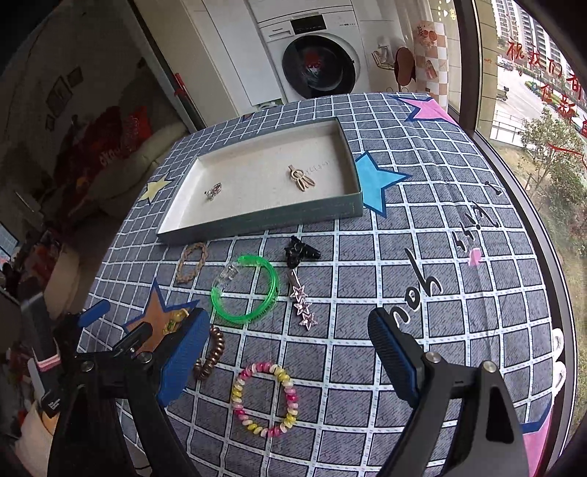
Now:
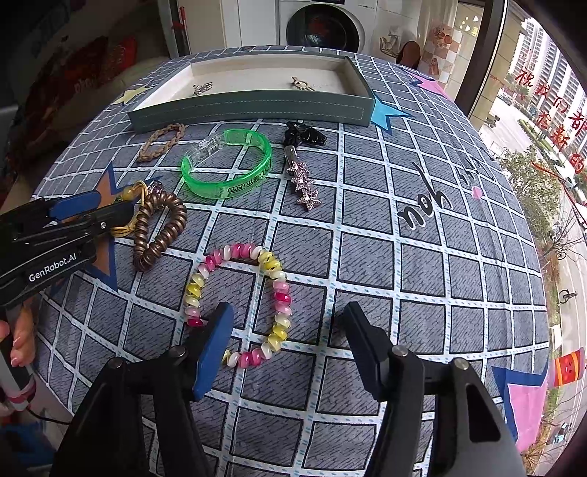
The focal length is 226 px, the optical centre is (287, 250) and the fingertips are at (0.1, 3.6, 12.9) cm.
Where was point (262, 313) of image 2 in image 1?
[280, 404]
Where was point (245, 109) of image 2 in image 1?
[252, 226]
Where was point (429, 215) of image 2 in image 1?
[415, 309]
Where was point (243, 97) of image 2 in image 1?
[249, 216]
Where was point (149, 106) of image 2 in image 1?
[174, 229]
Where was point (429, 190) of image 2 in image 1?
[419, 279]
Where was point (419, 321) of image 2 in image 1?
[395, 404]
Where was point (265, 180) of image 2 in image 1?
[276, 304]
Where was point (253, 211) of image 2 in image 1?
[269, 334]
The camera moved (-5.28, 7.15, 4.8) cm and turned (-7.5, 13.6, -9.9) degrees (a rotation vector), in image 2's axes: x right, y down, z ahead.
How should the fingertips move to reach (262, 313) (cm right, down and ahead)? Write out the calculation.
Same point in image 1: (280, 404)
Lens distortion: too large to triangulate
Estimated depth ~ 12.4 cm
Right of the camera = (x - centre x) * depth / focal length = (262 - 287) * 12.4 / 226 = -1.4 cm
Down from the camera = (y - centre y) * depth / focal length = (313 - 250) * 12.4 / 226 = 3.5 cm
Offset = (right, down, depth) - fingertips = (-1.4, 3.5, 12.4) - (0.1, 3.6, 12.9) = (-1.5, -0.1, -0.5) cm
Between the fingers? yes
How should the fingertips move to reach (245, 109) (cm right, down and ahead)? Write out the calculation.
Same point in image 1: (252, 226)
Lens distortion: too large to triangulate
Estimated depth ~ 20.0 cm
Right of the camera ~ -4.4 cm
Down from the camera ~ -14.8 cm
Offset = (right, down, depth) - fingertips = (-4.4, -14.8, 20.0) - (0.1, 3.6, 12.9) = (-4.5, -18.4, 7.1) cm
Between the fingers? no
